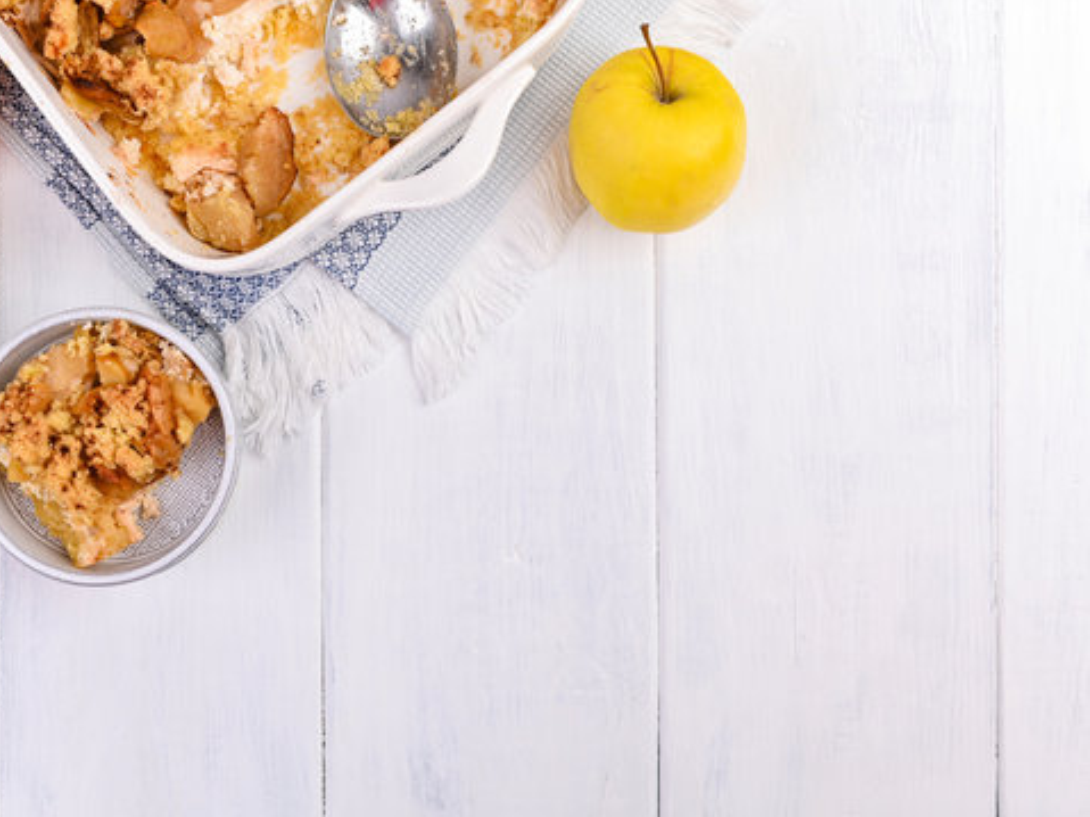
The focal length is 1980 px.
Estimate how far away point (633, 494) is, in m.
0.87
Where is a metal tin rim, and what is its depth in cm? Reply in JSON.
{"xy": [226, 433], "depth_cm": 82.2}
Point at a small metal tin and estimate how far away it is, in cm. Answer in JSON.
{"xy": [174, 494], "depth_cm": 84.1}
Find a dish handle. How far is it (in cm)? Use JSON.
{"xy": [453, 162], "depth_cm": 77.1}
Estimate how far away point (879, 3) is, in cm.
86.3
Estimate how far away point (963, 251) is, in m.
0.87
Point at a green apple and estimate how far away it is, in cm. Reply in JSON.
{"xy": [658, 139], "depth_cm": 79.5}
